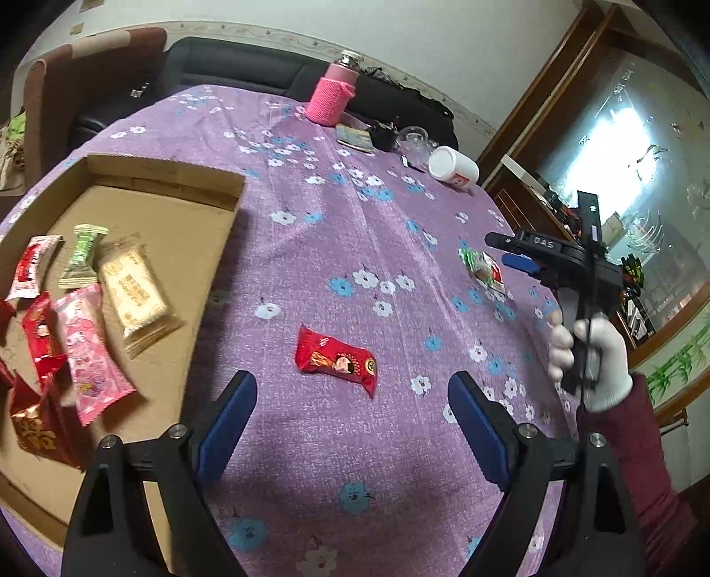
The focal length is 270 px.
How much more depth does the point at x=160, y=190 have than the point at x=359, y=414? The front-to-back separation from the point at x=359, y=414 back to the point at x=160, y=190 is 2.8 centimetres.
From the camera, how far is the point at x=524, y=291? From where the picture was taken, the point at x=524, y=291 is about 42.2 centimetres away.
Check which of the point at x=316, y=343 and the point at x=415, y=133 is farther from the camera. Of the point at x=316, y=343 and the point at x=415, y=133, the more remote from the camera is the point at x=415, y=133.
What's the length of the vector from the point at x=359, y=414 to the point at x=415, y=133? From the point at x=359, y=414 to the point at x=415, y=133 it is 60.2 centimetres.
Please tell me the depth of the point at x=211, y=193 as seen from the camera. The image puts the point at x=211, y=193 at a depth of 21.8 centimetres.
